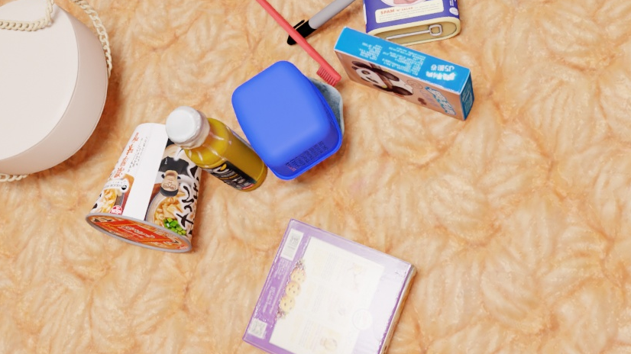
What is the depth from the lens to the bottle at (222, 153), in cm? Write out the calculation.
Edge pixels: (170, 112), (260, 185)
Actual span across the line of sight ≈ 12.6 cm
Span in pixels = √((260 − 170)² + (185 − 112)²) = 116 px
Focal length ≈ 700 px
Distance = focal length × actual span / span in pixels = 700 × 12.6 / 116 = 76.0 cm
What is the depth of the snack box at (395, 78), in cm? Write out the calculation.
Edge pixels: (334, 48), (474, 97)
Actual span across the line of sight ≈ 16.6 cm
Span in pixels = √((474 − 334)² + (97 − 48)²) = 148 px
Distance = focal length × actual span / span in pixels = 700 × 16.6 / 148 = 78.5 cm
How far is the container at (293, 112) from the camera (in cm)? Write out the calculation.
Edge pixels: (258, 73), (317, 164)
Actual span across the line of sight ≈ 11.9 cm
Span in pixels = √((317 − 258)² + (164 − 73)²) = 108 px
Distance = focal length × actual span / span in pixels = 700 × 11.9 / 108 = 77.1 cm
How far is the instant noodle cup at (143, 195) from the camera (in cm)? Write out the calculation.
Edge pixels: (163, 125), (105, 232)
Actual span across the line of sight ≈ 14.4 cm
Span in pixels = √((163 − 105)² + (232 − 125)²) = 122 px
Distance = focal length × actual span / span in pixels = 700 × 14.4 / 122 = 82.6 cm
